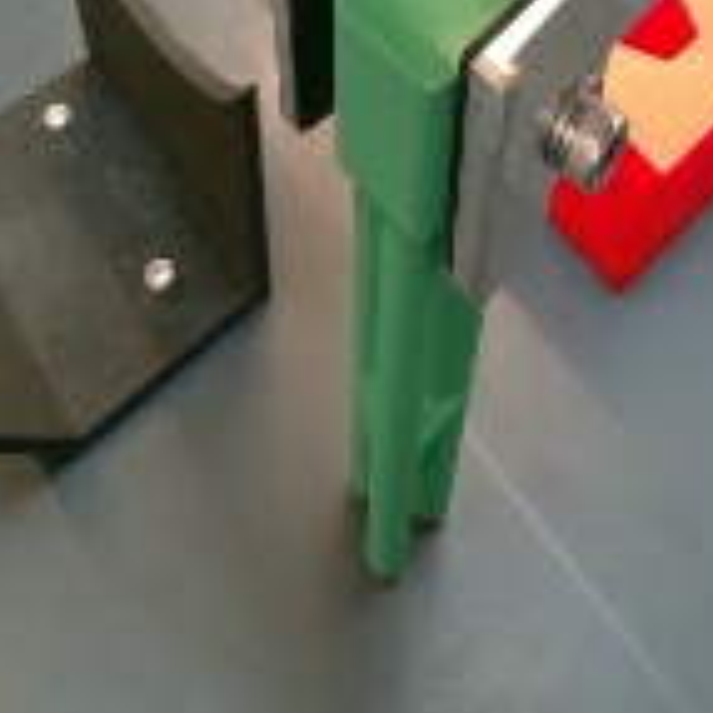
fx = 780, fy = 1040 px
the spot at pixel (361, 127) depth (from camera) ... 13.4 cm.
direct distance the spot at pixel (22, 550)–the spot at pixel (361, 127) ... 16.5 cm.
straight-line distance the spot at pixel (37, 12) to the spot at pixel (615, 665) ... 30.7 cm.
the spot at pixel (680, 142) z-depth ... 25.2 cm.
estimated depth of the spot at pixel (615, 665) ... 23.0 cm.
